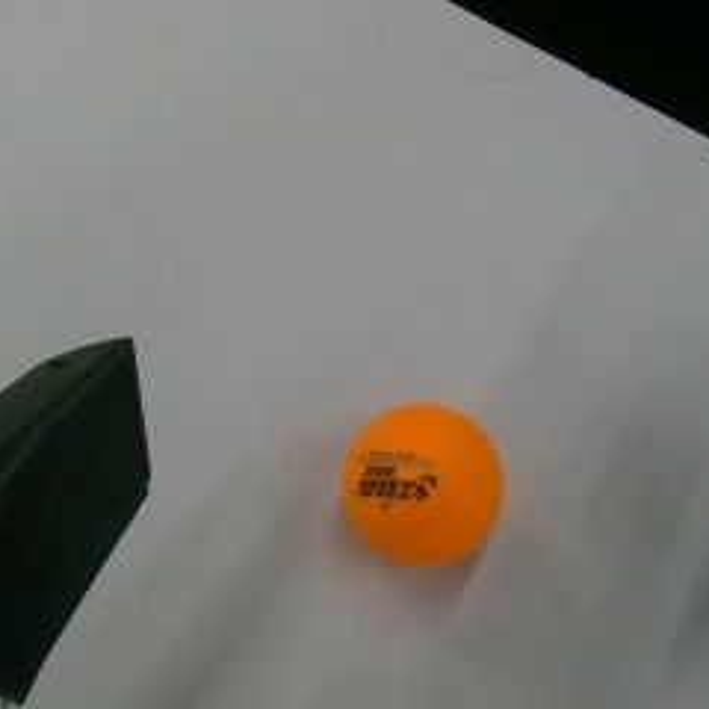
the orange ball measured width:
3.7 centimeters
